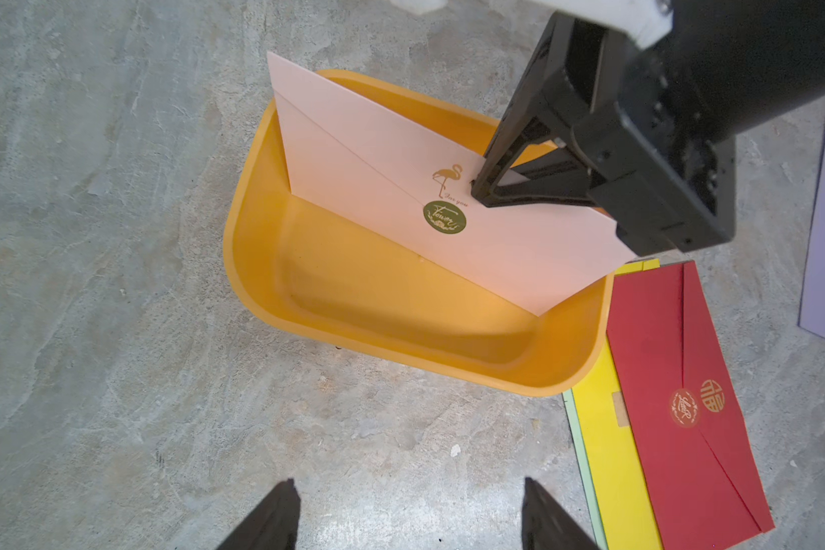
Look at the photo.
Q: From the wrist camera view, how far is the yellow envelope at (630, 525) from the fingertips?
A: 10.6 inches
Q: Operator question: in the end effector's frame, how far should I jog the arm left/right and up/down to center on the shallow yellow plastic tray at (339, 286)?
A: left: 2.2 inches, down: 0.8 inches
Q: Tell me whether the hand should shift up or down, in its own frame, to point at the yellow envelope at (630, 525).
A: down
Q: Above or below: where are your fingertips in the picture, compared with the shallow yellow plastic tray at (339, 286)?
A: below
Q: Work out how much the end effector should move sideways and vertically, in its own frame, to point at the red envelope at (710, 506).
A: right: 9.7 inches, down: 7.0 inches
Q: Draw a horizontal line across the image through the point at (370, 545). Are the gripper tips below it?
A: no
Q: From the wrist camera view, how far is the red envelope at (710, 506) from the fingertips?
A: 12.7 inches
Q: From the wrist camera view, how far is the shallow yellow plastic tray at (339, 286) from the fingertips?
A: 7.3 inches
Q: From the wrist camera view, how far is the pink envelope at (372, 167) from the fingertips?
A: 7.1 inches
